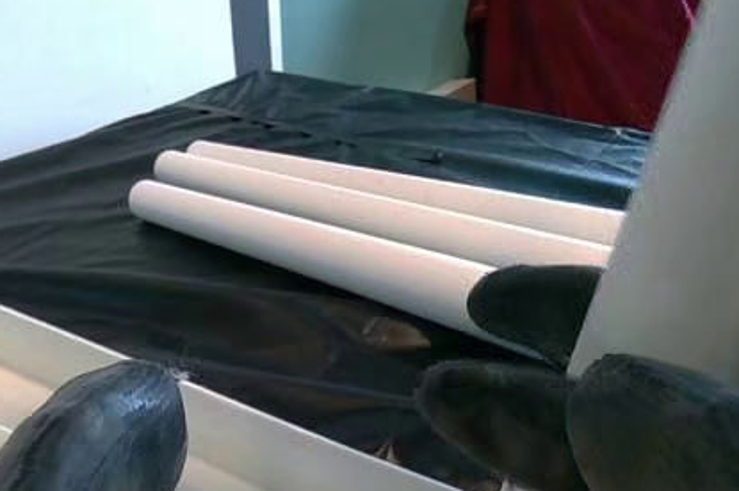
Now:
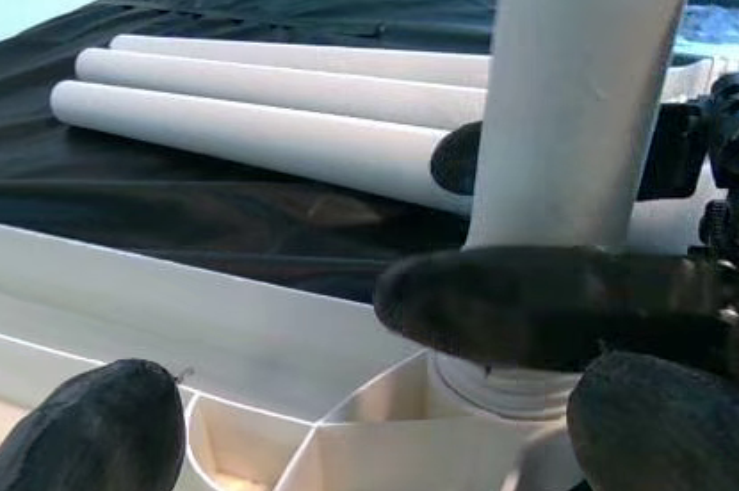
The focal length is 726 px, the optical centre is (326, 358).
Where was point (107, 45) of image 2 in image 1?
[184, 148]
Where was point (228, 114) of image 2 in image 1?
[293, 229]
